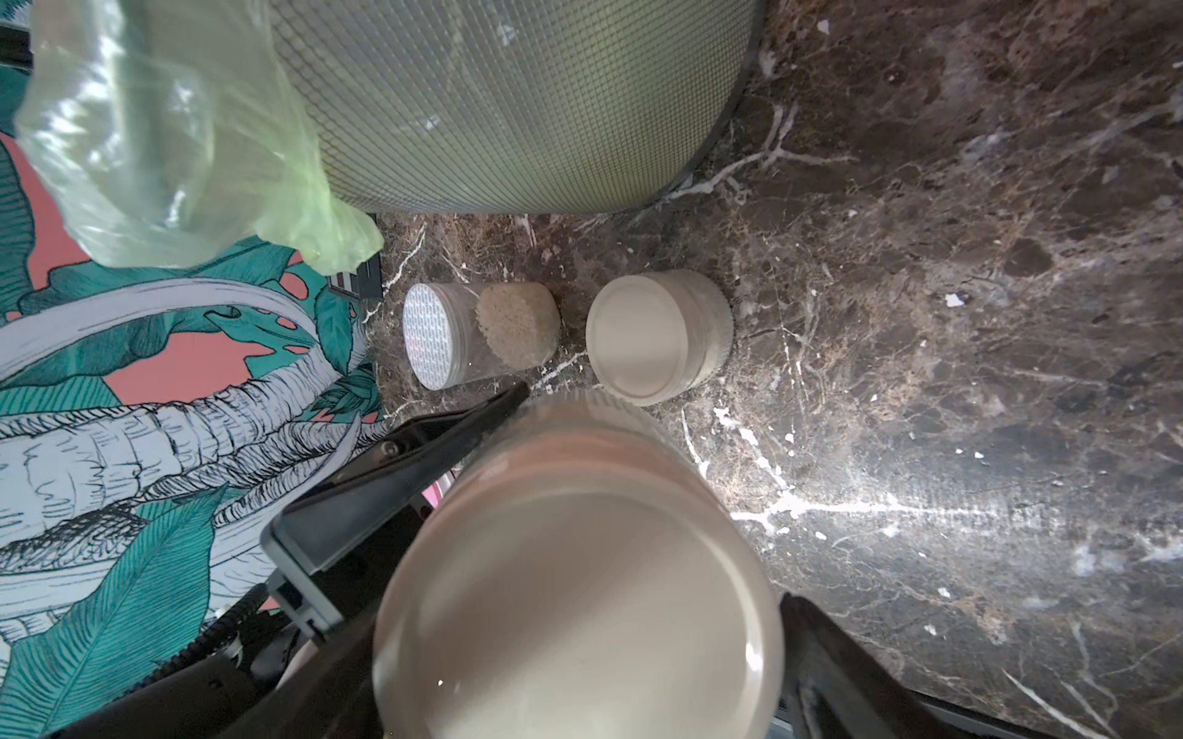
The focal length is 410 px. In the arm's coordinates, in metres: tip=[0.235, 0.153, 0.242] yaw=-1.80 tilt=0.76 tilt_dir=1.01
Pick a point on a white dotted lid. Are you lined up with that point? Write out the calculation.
White dotted lid: at (429, 337)
Where the gripper would land if it went straight down: (833, 399)
Offset right in the image ≈ -0.268 m
Offset up in the image ≈ 0.023 m
Image right, in the arm's axes = (cos(yaw), sin(yaw)) = (cos(-1.80), sin(-1.80)) = (-0.227, -0.974)
Image up, in the arm's axes = (-sin(yaw), cos(yaw)) = (0.974, -0.227)
Move = offset right * image right + offset up * image up = -0.268 * (-0.227, -0.974) + 0.023 * (0.974, -0.227) = (0.083, 0.256) m
Target = tip + move = (0.235, 0.153) + (0.083, 0.256) = (0.318, 0.409) m
Distance to move = sqrt(0.083^2 + 0.256^2) = 0.269 m
Lined up (within 0.02 m)? 0.269 >= 0.02, so no
